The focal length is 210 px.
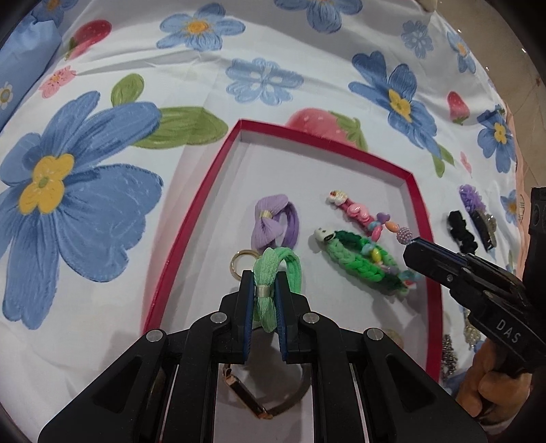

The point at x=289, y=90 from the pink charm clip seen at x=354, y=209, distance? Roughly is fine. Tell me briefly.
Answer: Just about 204mm.
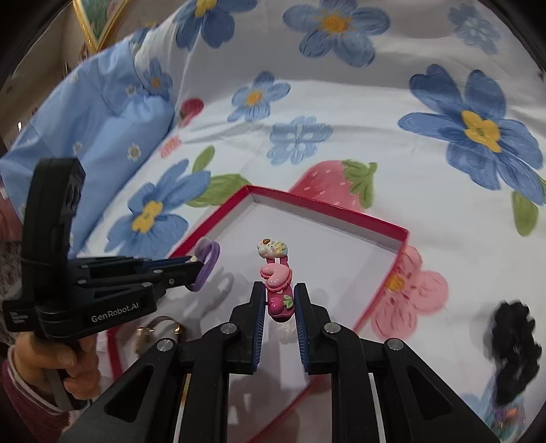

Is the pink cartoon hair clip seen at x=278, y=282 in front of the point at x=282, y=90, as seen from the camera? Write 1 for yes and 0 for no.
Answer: 1
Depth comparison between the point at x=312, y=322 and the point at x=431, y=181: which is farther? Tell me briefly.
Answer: It would be the point at x=431, y=181.
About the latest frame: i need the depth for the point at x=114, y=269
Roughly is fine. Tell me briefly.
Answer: Estimated at 146mm.
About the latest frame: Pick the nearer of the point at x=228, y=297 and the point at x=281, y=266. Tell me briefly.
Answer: That's the point at x=281, y=266.
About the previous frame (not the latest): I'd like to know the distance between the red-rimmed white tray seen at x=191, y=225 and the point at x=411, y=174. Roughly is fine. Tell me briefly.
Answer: I'd say 244mm.
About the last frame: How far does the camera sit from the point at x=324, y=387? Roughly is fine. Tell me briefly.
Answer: Depth: 116mm.
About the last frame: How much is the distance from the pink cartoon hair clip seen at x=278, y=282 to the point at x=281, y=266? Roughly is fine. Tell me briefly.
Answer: It's about 15mm.
